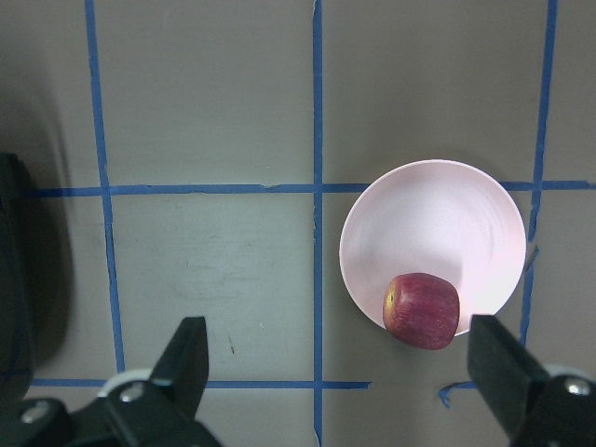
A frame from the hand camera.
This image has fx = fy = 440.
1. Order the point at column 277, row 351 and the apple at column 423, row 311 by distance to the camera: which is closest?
the apple at column 423, row 311
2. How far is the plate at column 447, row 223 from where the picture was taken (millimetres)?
~480 mm
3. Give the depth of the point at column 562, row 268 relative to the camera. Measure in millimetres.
~490 mm
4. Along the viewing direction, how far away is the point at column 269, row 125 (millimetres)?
~471 mm
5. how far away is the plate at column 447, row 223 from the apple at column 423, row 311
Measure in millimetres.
~110 mm
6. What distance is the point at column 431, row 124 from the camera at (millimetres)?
~466 mm
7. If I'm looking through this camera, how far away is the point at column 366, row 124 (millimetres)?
~468 mm
